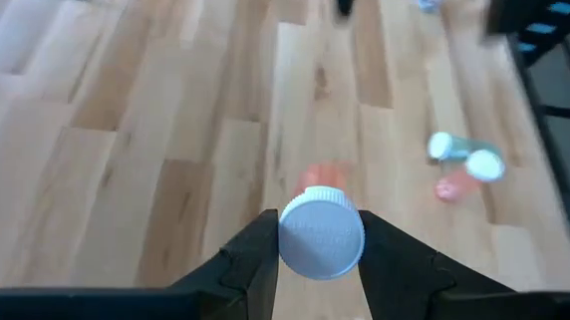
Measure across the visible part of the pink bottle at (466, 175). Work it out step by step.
True size ~ 6.5 cm
Endpoints: (435, 191), (500, 158)
Size in the image = sqrt((500 - 435)**2 + (191 - 158)**2) = 73 px
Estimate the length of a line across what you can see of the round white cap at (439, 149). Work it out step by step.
True size ~ 2.7 cm
Endpoints: (439, 132), (439, 159)
Size in the image = 159 - 132 = 27 px
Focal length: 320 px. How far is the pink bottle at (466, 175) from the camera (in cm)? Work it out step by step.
Distance from the camera = focal length * true size / size in the image = 320 * 6.5 / 73 = 28.5 cm
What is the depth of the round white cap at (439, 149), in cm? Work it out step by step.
Distance from the camera = focal length * true size / size in the image = 320 * 2.7 / 27 = 32.0 cm
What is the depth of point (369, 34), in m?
0.393
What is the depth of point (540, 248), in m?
0.310
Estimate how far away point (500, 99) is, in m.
0.388
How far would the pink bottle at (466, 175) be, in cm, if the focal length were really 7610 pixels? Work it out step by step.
Distance from the camera = focal length * true size / size in the image = 7610 * 6.5 / 73 = 677.6 cm
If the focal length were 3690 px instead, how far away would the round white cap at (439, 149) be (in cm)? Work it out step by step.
Distance from the camera = focal length * true size / size in the image = 3690 * 2.7 / 27 = 369.0 cm
